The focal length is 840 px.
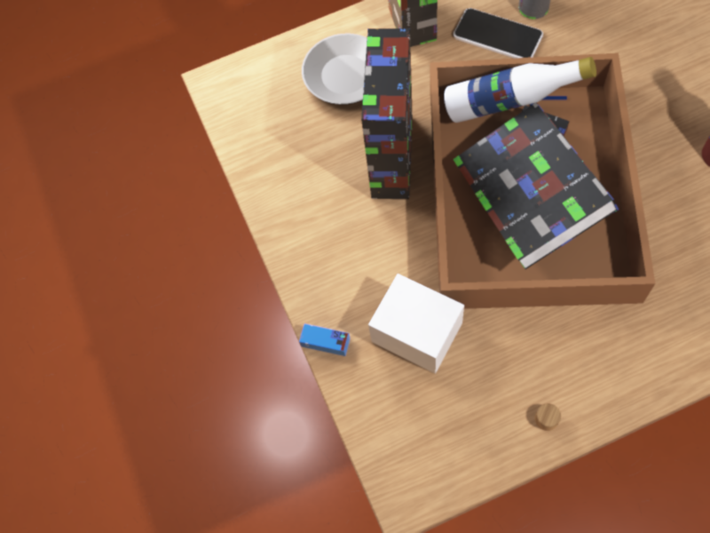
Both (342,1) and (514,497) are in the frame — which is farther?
(342,1)

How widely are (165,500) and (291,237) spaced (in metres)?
1.064

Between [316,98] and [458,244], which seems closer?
[458,244]

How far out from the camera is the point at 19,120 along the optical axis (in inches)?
103.58

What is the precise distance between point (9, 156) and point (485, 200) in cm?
182.2

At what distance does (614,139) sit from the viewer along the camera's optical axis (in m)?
1.349

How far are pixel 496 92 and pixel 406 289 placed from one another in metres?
0.345

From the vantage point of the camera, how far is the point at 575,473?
2.065 m

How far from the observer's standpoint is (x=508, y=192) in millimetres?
1261

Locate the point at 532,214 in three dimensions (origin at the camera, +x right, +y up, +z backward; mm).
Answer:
(258, 75, -1224)

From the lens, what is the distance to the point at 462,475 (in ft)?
3.847

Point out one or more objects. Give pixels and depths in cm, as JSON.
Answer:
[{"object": "box", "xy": [325, 339], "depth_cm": 124.5}, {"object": "phone", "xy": [498, 34], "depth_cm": 146.5}, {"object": "cylinder", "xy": [548, 417], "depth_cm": 117.2}]

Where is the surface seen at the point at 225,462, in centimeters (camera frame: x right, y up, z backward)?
(-32.8, -49.6, -214.3)

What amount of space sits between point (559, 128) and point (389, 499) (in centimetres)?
64.0

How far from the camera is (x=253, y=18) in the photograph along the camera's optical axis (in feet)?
8.936

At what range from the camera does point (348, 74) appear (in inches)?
57.51

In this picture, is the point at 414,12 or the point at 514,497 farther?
the point at 514,497

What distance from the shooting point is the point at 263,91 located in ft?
4.805
